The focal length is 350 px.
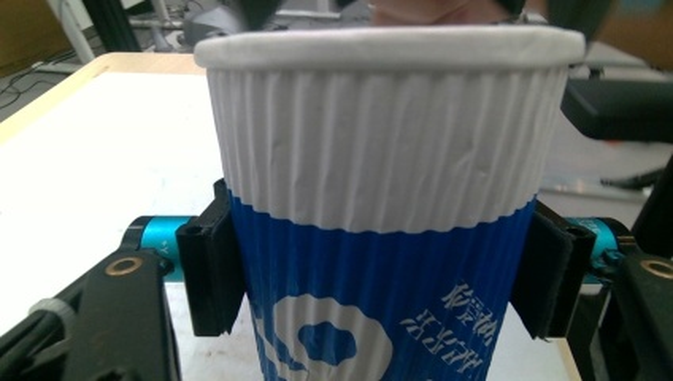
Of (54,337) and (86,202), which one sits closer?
(54,337)

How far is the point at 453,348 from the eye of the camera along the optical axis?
0.235 ft

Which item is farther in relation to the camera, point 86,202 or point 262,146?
point 86,202

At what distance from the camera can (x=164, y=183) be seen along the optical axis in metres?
0.315

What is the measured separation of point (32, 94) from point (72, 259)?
2.088m

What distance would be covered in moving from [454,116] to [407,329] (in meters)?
0.042

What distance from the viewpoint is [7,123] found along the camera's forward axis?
0.398 meters

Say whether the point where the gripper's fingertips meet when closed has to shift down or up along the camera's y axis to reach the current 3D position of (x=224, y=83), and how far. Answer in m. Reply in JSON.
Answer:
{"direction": "up", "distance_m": 0.027}

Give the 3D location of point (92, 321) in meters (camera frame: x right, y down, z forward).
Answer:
(-0.039, 0.021, 0.055)

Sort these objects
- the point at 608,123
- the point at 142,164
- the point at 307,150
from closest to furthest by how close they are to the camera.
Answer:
the point at 307,150 → the point at 608,123 → the point at 142,164

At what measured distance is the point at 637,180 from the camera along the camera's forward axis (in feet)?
3.837

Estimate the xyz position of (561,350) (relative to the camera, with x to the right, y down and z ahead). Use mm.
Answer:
(132, 94, 201)

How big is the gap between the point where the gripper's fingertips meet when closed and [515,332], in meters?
0.161

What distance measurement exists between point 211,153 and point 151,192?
0.069 metres

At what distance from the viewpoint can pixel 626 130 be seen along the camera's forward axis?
295 millimetres

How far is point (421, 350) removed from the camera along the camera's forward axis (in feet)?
0.230

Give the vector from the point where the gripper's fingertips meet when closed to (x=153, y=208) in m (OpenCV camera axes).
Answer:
(-0.166, 0.008, 0.178)

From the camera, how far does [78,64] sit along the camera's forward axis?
6.338ft

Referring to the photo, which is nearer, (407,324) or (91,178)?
(407,324)

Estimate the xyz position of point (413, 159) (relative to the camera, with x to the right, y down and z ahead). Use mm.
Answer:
(12, -5, 55)

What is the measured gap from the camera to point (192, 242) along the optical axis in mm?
76

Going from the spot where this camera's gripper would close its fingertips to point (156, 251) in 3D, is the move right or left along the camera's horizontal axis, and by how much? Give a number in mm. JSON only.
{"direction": "left", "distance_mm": 51}

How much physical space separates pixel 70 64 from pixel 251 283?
8.159ft

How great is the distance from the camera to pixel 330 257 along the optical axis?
0.064 m

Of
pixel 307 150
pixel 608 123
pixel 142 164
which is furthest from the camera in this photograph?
pixel 142 164

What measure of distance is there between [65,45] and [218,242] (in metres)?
2.751

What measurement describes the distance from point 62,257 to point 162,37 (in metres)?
2.280
